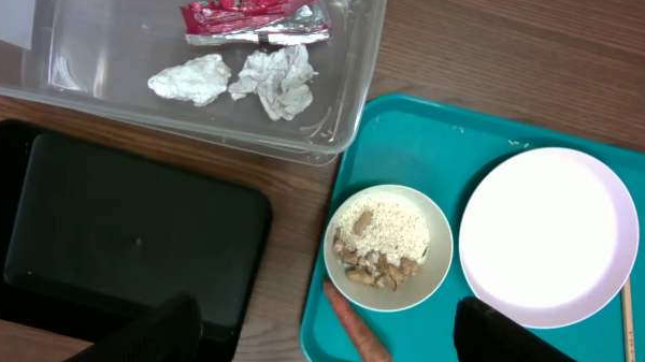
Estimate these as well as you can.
Could you check which is nearer to the camera, pixel (393,129) or pixel (369,35)?

pixel (369,35)

Depth reading at pixel (519,241) in cm?

around 36 centimeters

Judge whether pixel (52,218) lies more than 20 centimeters away from the camera.

yes

From this vantage point, how far off is pixel (377,217) in cm?

around 34 centimeters

depth from camera for pixel (468,203)
Answer in cm.

around 35 centimeters

distance pixel (586,231) and pixel (52,218)
Answer in cm.

around 56 centimeters

Tell me the distance from the camera to pixel (586,231). Answer in cm.

around 36 centimeters

